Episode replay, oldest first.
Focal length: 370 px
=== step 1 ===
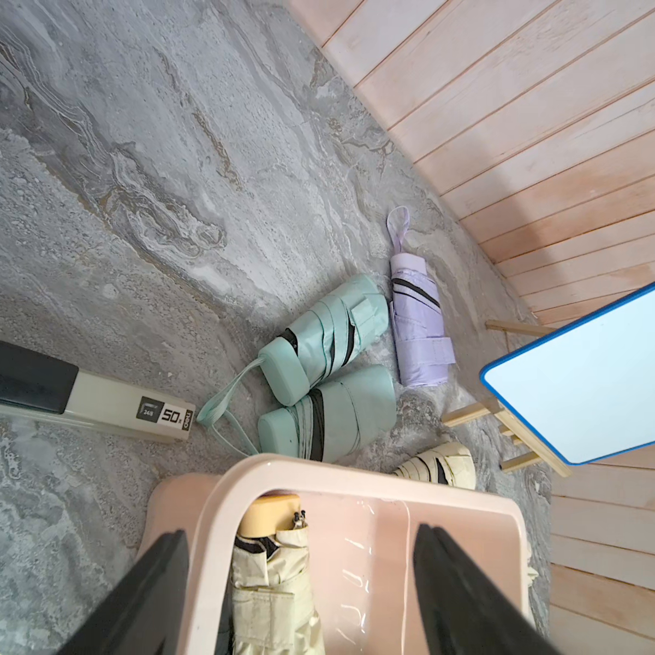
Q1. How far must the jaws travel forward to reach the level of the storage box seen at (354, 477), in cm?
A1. 7.6 cm

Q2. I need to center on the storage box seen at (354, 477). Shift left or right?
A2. right

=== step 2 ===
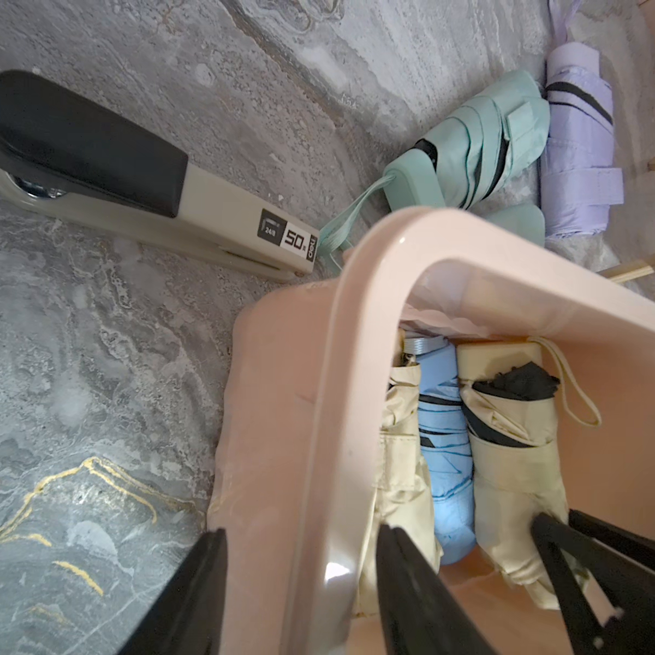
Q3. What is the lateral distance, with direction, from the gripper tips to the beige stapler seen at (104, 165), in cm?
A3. left by 6.9 cm

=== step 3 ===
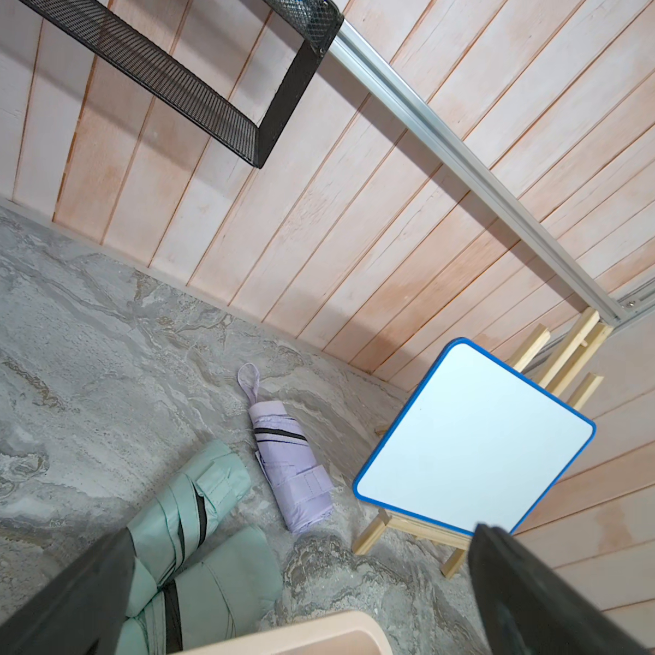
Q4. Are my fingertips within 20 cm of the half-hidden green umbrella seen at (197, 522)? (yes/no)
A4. no

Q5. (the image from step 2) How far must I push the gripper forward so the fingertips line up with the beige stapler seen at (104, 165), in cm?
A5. 7.8 cm

